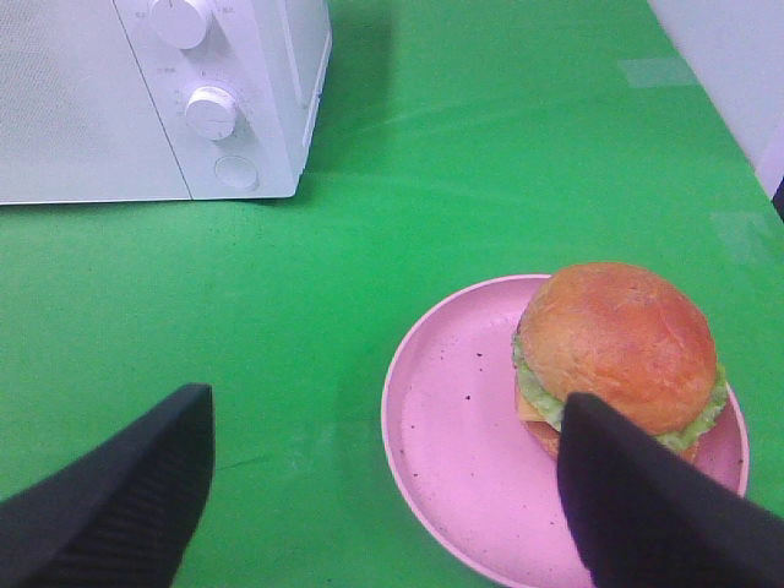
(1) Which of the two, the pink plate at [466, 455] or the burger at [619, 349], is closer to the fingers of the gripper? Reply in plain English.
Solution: Looks like the burger.
